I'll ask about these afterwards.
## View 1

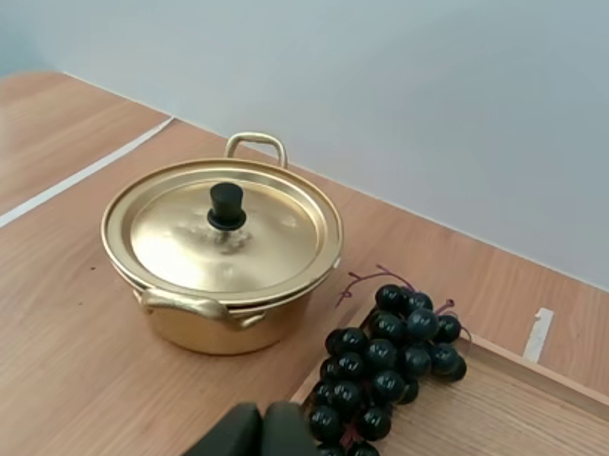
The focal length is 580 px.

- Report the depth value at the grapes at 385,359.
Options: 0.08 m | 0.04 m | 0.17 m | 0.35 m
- 0.35 m
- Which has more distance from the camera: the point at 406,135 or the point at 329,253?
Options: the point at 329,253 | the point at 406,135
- the point at 406,135
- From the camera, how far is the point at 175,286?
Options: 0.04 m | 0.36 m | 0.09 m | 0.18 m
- 0.36 m
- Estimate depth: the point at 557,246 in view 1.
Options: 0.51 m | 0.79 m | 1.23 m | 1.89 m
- 0.51 m
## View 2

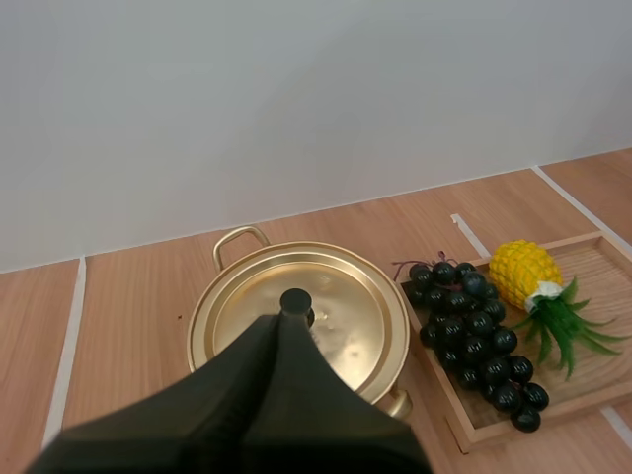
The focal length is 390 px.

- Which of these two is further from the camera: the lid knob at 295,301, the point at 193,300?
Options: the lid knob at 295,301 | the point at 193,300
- the point at 193,300
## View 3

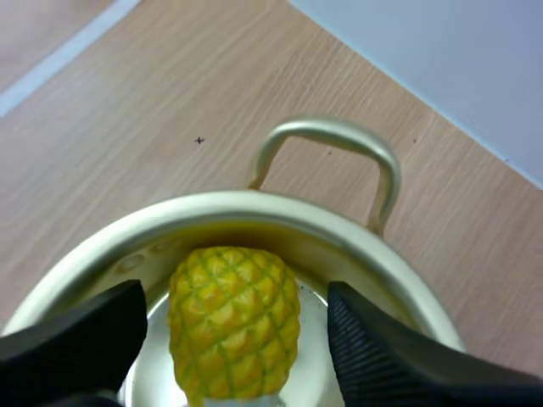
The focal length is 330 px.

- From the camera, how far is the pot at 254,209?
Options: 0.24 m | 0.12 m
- 0.12 m
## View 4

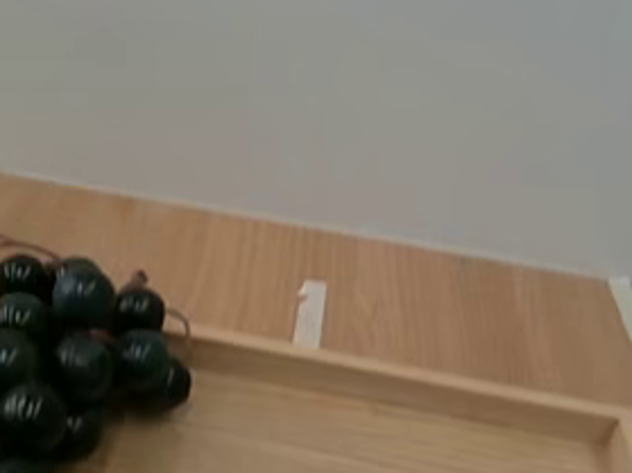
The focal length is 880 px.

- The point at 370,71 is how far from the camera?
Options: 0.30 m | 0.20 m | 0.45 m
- 0.45 m
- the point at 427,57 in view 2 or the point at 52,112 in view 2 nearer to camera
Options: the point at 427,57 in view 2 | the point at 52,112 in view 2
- the point at 52,112 in view 2
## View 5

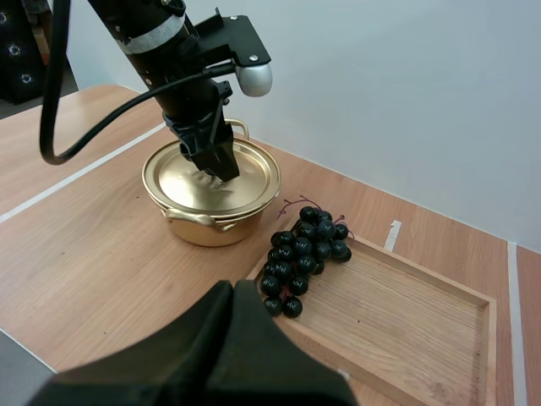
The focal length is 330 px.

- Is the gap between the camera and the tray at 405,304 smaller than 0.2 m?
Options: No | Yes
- No
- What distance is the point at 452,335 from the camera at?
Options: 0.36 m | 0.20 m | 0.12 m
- 0.36 m
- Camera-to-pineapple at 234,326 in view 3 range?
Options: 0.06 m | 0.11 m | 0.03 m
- 0.11 m
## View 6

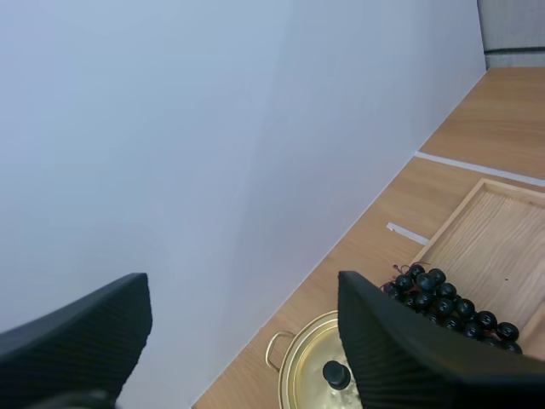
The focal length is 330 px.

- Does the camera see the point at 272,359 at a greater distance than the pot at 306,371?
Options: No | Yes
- Yes
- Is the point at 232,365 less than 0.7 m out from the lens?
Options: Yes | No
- Yes
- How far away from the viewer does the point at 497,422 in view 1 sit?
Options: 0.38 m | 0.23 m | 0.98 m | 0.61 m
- 0.38 m
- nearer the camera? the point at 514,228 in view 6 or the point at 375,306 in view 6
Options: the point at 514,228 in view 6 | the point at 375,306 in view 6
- the point at 375,306 in view 6
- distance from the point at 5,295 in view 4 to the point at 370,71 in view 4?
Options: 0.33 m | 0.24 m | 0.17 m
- 0.24 m
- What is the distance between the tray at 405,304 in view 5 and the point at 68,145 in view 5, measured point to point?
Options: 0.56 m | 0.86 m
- 0.56 m
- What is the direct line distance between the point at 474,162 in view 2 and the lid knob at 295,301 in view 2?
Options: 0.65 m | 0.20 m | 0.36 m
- 0.36 m
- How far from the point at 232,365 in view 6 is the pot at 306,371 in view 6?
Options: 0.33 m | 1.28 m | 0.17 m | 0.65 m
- 0.17 m
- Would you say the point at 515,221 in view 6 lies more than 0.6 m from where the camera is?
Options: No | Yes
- No
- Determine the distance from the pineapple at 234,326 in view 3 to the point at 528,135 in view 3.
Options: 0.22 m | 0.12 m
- 0.22 m
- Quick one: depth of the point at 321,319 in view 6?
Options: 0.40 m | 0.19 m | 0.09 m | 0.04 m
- 0.40 m
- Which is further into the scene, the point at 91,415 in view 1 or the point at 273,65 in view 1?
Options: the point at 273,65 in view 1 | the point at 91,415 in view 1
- the point at 273,65 in view 1
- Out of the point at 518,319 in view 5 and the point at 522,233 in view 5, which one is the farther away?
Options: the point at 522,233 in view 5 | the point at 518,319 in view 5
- the point at 522,233 in view 5
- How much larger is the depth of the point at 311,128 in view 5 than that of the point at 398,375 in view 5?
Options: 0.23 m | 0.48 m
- 0.23 m
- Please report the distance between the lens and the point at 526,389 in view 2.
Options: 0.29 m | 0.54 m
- 0.29 m
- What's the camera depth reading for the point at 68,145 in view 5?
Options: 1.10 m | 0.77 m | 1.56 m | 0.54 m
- 0.54 m
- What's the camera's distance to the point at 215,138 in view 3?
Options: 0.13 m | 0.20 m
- 0.20 m
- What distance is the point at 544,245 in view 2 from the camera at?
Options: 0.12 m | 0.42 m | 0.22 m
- 0.42 m
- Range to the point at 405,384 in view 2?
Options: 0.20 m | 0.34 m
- 0.34 m
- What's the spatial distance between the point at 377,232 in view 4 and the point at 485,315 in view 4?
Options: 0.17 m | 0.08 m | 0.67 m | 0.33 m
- 0.08 m
